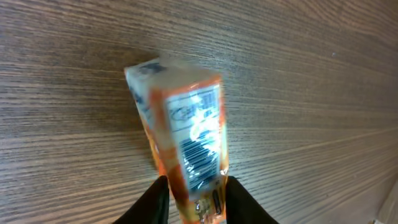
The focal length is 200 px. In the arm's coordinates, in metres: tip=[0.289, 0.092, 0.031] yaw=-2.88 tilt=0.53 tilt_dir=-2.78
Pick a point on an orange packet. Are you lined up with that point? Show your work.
Orange packet: at (187, 131)
Where the gripper would land: (196, 185)
Gap right in the picture ≈ -0.013 m
Gap up in the picture ≈ 0.040 m
Picture right, in the arm's axes = (cos(yaw), sin(yaw)) = (cos(-2.88), sin(-2.88)) = (-0.966, -0.259)
Picture up, in the arm's axes = (-sin(yaw), cos(yaw)) = (0.259, -0.966)
Move = gap right × picture right + gap up × picture up = -0.013 × (-0.966, -0.259) + 0.040 × (0.259, -0.966) = (0.023, -0.035) m
New position = tip + move = (0.289, 0.092) + (0.023, -0.035) = (0.312, 0.057) m
Distance to move = √(0.023² + (-0.035)²) = 0.042 m
Lined up (within 0.02 m)? 0.042 ≥ 0.02, so no
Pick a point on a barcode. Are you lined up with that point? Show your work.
Barcode: at (197, 156)
Where the gripper would land: (196, 185)
Gap right in the picture ≈ -0.010 m
Gap up in the picture ≈ 0.031 m
Picture right, in the arm's axes = (cos(yaw), sin(yaw)) = (cos(-2.88), sin(-2.88)) = (-0.966, -0.259)
Picture up, in the arm's axes = (-sin(yaw), cos(yaw)) = (0.259, -0.966)
Move = gap right × picture right + gap up × picture up = -0.010 × (-0.966, -0.259) + 0.031 × (0.259, -0.966) = (0.018, -0.027) m
New position = tip + move = (0.289, 0.092) + (0.018, -0.027) = (0.307, 0.065) m
Distance to move = √(0.018² + (-0.027)²) = 0.032 m
Lined up (within 0.02 m)? 0.032 ≥ 0.02, so no
